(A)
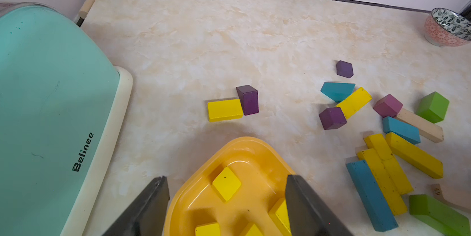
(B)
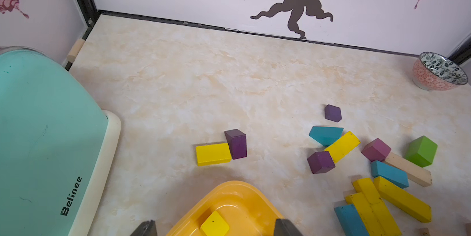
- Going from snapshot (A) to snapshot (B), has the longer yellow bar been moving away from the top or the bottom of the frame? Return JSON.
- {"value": "the top"}
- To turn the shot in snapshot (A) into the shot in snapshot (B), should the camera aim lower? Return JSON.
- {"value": "no"}
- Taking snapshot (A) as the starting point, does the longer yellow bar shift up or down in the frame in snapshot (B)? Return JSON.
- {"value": "down"}
